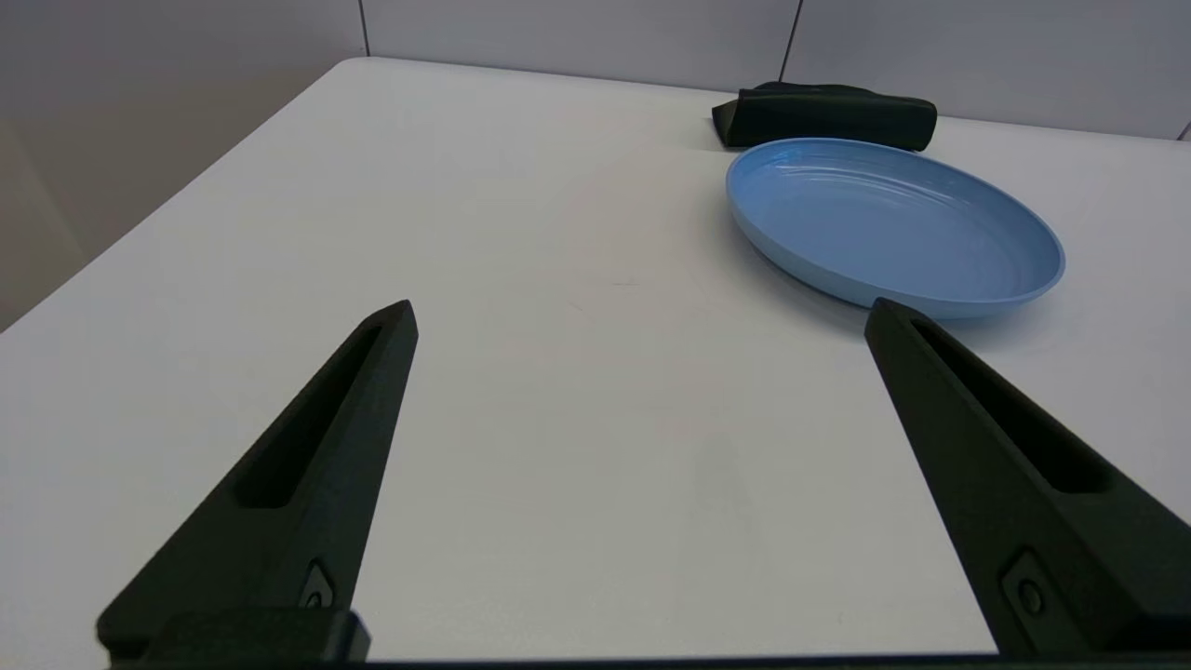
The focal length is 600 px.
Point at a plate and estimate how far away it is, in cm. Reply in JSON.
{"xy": [870, 220], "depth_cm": 40.0}
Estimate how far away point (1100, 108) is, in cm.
57.6
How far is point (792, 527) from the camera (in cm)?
22.5
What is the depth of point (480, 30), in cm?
55.9
